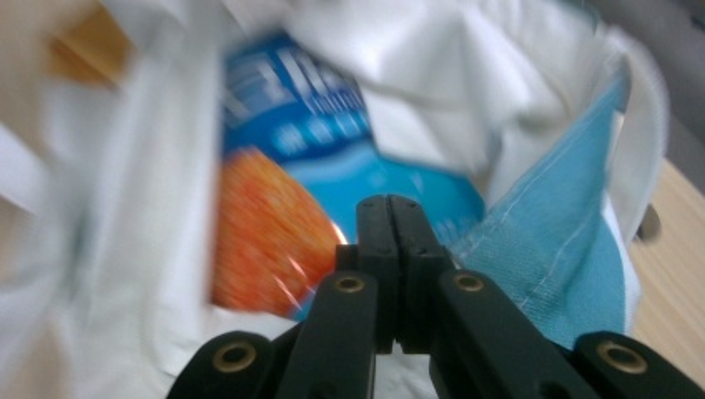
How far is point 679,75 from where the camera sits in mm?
1620

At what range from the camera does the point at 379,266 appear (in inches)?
3.07

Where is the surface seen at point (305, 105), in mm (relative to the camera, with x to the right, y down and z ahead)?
(-24, -49, 189)

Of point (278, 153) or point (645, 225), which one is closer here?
point (278, 153)

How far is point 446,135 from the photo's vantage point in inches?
7.67

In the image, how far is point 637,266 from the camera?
0.286 m

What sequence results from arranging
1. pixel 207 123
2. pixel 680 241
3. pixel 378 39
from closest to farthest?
1. pixel 207 123
2. pixel 378 39
3. pixel 680 241

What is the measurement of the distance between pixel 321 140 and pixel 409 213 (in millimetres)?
91

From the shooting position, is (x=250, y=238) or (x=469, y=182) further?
(x=469, y=182)

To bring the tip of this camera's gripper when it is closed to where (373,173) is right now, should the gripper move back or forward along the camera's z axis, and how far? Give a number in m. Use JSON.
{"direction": "forward", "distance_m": 0.058}

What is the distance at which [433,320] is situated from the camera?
2.92 inches

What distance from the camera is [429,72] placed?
203 millimetres

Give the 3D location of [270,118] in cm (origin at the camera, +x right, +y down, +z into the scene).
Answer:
(-4.1, -4.1, 18.3)

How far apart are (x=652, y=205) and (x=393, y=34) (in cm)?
28.4

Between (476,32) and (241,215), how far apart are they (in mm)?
157

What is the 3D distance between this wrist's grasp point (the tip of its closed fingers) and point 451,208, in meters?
0.068

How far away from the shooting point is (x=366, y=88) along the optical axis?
20.2 centimetres

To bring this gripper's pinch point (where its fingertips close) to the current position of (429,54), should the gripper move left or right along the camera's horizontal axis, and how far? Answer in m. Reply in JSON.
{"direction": "right", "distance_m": 0.035}

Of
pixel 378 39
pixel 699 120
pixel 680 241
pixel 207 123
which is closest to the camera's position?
pixel 207 123

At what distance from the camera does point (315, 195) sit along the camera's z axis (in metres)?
0.159

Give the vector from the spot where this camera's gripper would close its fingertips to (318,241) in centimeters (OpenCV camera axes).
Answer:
(-2.2, 1.1, 3.6)

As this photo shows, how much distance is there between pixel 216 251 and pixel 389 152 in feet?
0.307

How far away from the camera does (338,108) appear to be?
0.626ft

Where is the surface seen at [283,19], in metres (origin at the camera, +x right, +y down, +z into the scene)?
(-0.041, -0.109, 0.217)

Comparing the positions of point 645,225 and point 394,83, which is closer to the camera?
point 394,83

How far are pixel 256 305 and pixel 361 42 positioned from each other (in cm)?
15.2

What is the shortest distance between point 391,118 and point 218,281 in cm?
11.7
